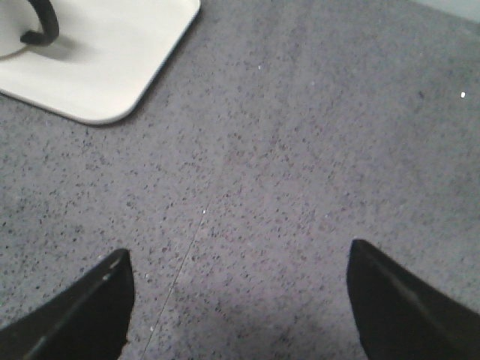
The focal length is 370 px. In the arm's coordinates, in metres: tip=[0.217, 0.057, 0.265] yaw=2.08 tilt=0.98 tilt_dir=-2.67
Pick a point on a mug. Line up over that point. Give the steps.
Mug: pixel (20, 16)
Spot straight below the gripper: (231, 354)
Gap right in the image ≈ -0.182 m
Gap up in the image ≈ 0.255 m
Image right, in the arm's axes = (cos(yaw), sin(yaw)) = (cos(2.08), sin(2.08)) = (-0.487, 0.873)
Image up, in the arm's axes = (-sin(yaw), cos(yaw)) = (-0.873, -0.487)
Move = gap right × image right + gap up × image up = -0.182 × (-0.487, 0.873) + 0.255 × (-0.873, -0.487) = (-0.134, -0.283) m
Goal = tip + move = (0.217, 0.057) + (-0.134, -0.283) = (0.083, -0.226) m
Distance to move = √((-0.134)² + (-0.283)²) = 0.313 m
Already lined up (within 0.02 m)? 0.313 ≥ 0.02, so no
